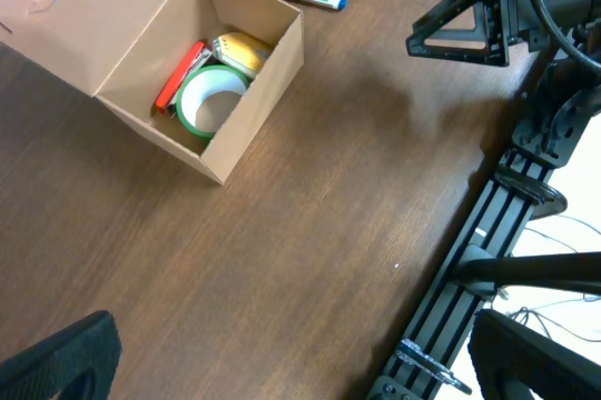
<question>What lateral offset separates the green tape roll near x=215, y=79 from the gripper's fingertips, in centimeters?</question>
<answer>left 9.9 cm</answer>
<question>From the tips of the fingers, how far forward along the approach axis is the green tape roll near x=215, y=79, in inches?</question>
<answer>14.9 in</answer>
